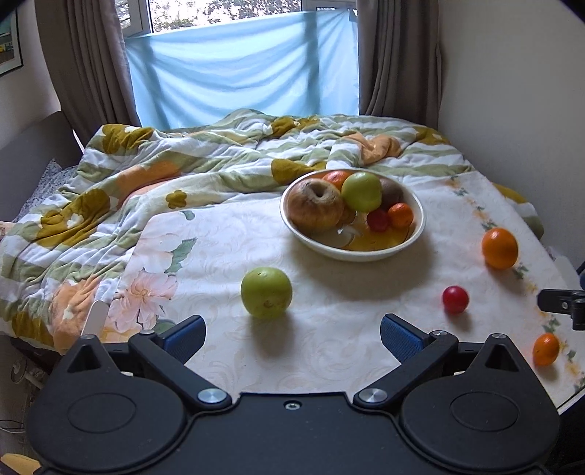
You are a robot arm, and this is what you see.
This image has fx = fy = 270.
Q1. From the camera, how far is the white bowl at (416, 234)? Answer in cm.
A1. Roughly 29.6 centimetres

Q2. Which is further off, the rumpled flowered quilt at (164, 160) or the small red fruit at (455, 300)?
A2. The rumpled flowered quilt

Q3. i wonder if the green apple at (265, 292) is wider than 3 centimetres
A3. Yep

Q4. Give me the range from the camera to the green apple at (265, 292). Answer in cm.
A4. Roughly 24.9 centimetres

